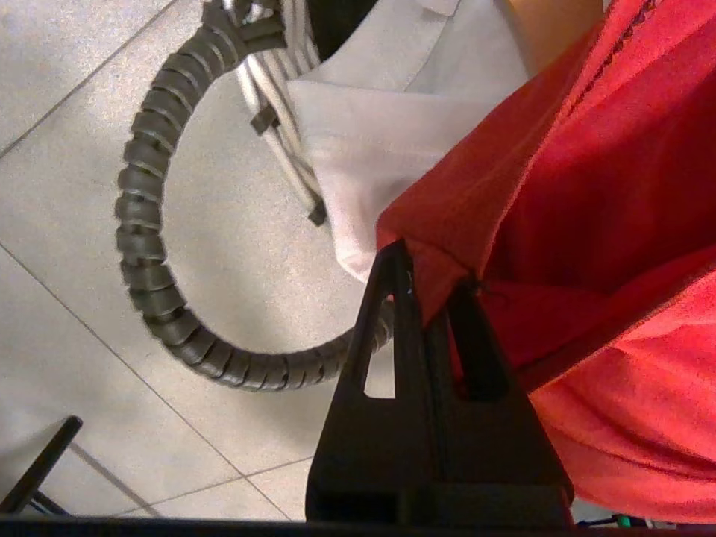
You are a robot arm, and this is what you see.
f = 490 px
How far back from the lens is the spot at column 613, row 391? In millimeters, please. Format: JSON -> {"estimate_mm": 142}
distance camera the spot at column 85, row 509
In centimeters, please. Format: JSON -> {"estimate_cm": 95}
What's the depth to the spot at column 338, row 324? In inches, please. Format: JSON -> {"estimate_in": 24}
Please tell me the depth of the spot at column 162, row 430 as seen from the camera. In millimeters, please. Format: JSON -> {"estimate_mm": 758}
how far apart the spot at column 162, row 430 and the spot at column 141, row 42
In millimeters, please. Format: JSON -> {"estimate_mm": 565}
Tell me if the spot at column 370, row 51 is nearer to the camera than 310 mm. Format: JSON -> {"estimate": true}
